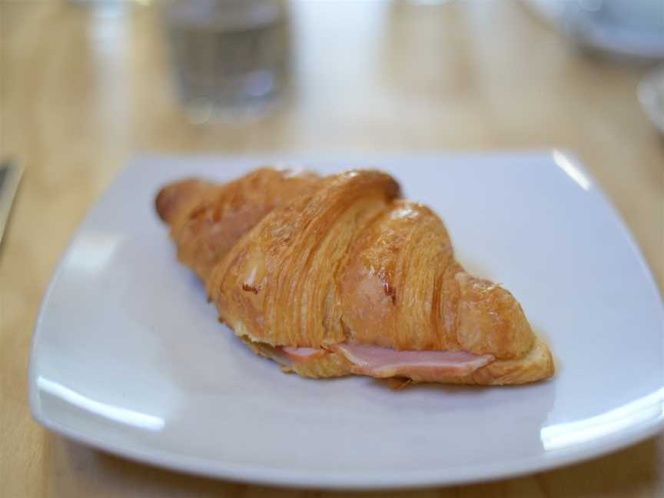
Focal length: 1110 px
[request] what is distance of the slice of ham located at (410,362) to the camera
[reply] It's about 396 mm away.
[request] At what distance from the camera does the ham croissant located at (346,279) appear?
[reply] 408 mm from the camera.
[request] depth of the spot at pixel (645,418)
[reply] About 372 mm.
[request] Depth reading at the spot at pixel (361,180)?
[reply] That's 433 mm.
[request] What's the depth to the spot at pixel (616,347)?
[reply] The depth is 410 mm.
